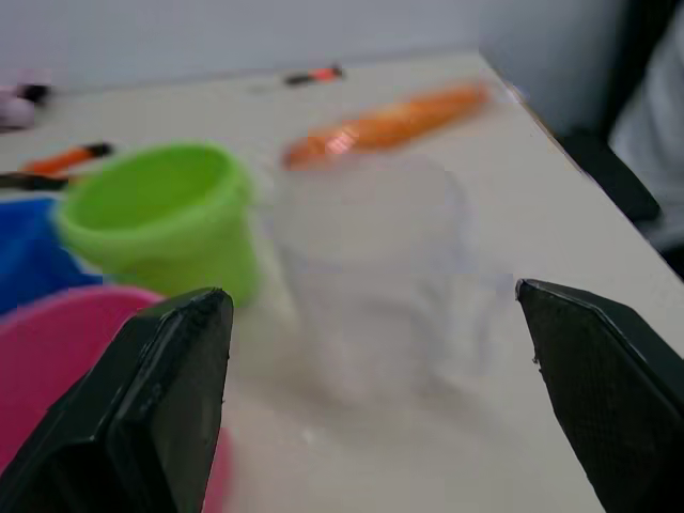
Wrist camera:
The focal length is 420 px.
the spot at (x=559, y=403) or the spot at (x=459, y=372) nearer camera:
spot at (x=559, y=403)
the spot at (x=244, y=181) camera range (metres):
0.236
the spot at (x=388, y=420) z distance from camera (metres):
0.204
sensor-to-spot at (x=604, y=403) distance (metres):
0.069
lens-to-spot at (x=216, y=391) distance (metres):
0.085
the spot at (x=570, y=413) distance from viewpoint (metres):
0.079
